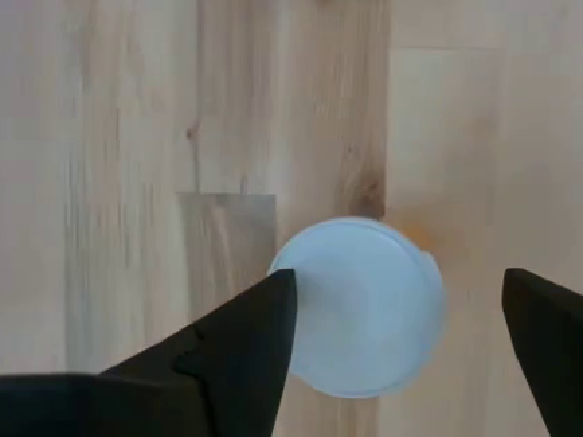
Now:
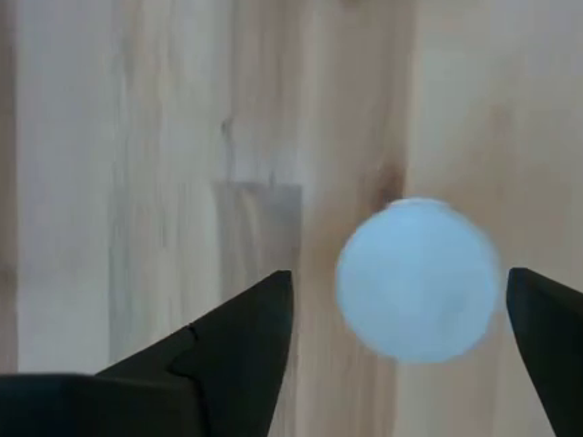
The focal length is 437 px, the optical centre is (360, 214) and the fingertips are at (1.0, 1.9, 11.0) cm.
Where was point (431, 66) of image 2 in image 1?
[409, 69]
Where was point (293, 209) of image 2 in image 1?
[266, 221]
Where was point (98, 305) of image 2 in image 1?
[53, 328]
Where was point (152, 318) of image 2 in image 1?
[113, 340]
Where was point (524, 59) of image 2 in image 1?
[505, 62]
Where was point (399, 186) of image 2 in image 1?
[379, 195]
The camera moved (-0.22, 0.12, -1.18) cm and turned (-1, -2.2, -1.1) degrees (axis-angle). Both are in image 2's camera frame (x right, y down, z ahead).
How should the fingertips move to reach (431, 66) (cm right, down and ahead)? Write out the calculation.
Match in image 1: (409, 69)
Lens distortion: small
Corrected for the turn = (409, 69) rotated by (1, 2.2, 1.1) degrees = (429, 61)
Shift in y = 61 − 66 = -5 px, too small to triangulate
Depth ≈ 18.3 cm
Right of the camera = (x − centre x) × depth ÷ focal length = (431 − 360) × 18.3 ÷ 437 = 3.0 cm
Down from the camera = (y − centre y) × depth ÷ focal length = (66 − 214) × 18.3 ÷ 437 = -6.2 cm
From the fingertips = (right, down, depth) − fingertips = (3.0, -6.2, 18.3) − (1.0, 1.9, 11.0) = (2.0, -8.1, 7.3) cm
Is that point where the fingertips would close? no
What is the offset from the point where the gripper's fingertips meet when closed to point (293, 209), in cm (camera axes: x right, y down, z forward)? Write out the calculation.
Match in image 1: (266, 221)
Lens distortion: small
Corrected for the turn = (266, 221) rotated by (1, 2.2, 1.1) degrees = (283, 212)
Shift in x = 283 − 293 = -10 px
Pixels from centre = 283 − 360 = -77 px
Depth = (focal length × move right − pixels from centre × move ahead) ÷ shift = (437 × (-0.22) − (-77) × (-1.18)) ÷ (-10) = (-96.14 − 90.86) ÷ (-10) = -187 ÷ (-10) = 18.7 cm
Right of the camera = (x − centre x) × depth ÷ focal length = (293 − 360) × 18.7 ÷ 437 = -2.9 cm
Down from the camera = (y − centre y) × depth ÷ focal length = (209 − 214) × 18.7 ÷ 437 = -0.2 cm
From the fingertips = (right, down, depth) − fingertips = (-2.9, -0.2, 18.7) − (1.0, 1.9, 11.0) = (-3.9, -2.1, 7.7) cm
Is that point where the fingertips would close? no
